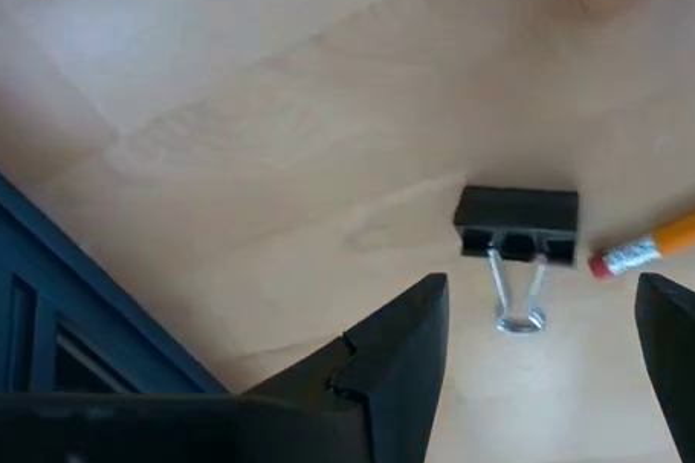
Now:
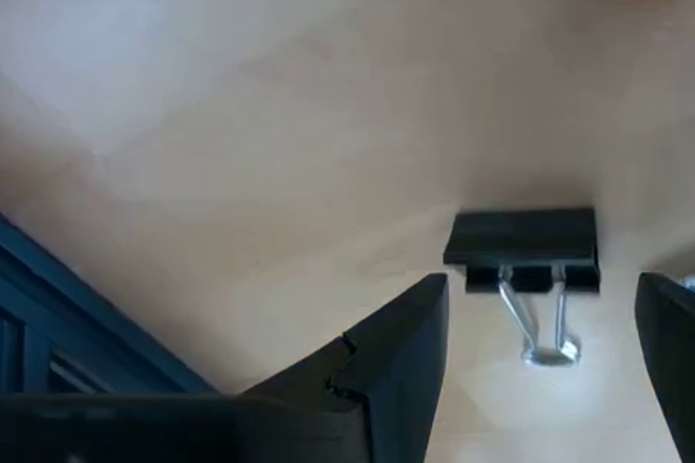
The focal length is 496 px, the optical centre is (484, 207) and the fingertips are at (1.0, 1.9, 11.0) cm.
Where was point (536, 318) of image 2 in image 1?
[510, 283]
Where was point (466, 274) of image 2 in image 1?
[463, 238]
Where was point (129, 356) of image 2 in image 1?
[127, 332]
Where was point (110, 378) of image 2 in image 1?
[110, 351]
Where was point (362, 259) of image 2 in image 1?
[353, 229]
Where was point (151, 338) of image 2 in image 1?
[149, 316]
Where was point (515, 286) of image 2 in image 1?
[502, 255]
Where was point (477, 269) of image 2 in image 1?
[472, 236]
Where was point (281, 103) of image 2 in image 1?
[292, 92]
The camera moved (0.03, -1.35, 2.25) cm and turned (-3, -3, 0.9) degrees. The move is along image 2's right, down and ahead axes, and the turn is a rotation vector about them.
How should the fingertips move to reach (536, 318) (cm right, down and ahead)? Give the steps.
Same point in image 1: (510, 283)
Lens distortion: small
With the camera's turn undone = (510, 283) rotated by (3, 3, -0.9) degrees = (537, 256)
Shift in y = 256 − 318 = -62 px
Pixels from centre = 256 − 207 = 49 px
Depth = (focal length × move down − pixels from centre × move ahead) ÷ shift = (496 × (-1.35) − 49 × 2.25) ÷ (-62) = (-669.6 − 110.25) ÷ (-62) = -779.85 ÷ (-62) = 12.6 cm
Right of the camera = (x − centre x) × depth ÷ focal length = (536 − 484) × 12.6 ÷ 496 = 1.3 cm
Down from the camera = (y − centre y) × depth ÷ focal length = (318 − 207) × 12.6 ÷ 496 = 2.8 cm
From the fingertips = (right, down, depth) − fingertips = (1.3, 2.8, 12.6) − (1.0, 1.9, 11.0) = (0.3, 0.9, 1.6) cm
If I closed now, would that point be between the fingertips? maybe
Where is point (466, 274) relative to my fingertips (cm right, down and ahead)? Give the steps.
Same point in image 1: (463, 238)
Lens distortion: small
With the camera's turn undone = (463, 238) rotated by (3, 3, -0.9) degrees = (489, 212)
Shift in y = 212 − 274 = -62 px
Pixels from centre = 212 − 207 = 5 px
Depth = (focal length × move down − pixels from centre × move ahead) ÷ shift = (496 × (-1.35) − 5 × 2.25) ÷ (-62) = (-669.6 − 11.25) ÷ (-62) = -680.85 ÷ (-62) = 11.0 cm
Right of the camera = (x − centre x) × depth ÷ focal length = (466 − 484) × 11.0 ÷ 496 = -0.4 cm
Down from the camera = (y − centre y) × depth ÷ focal length = (274 − 207) × 11.0 ÷ 496 = 1.5 cm
From the fingertips = (right, down, depth) − fingertips = (-0.4, 1.5, 11.0) − (1.0, 1.9, 11.0) = (-1.4, -0.4, 0.0) cm
If I closed now, would that point be between the fingertips? yes
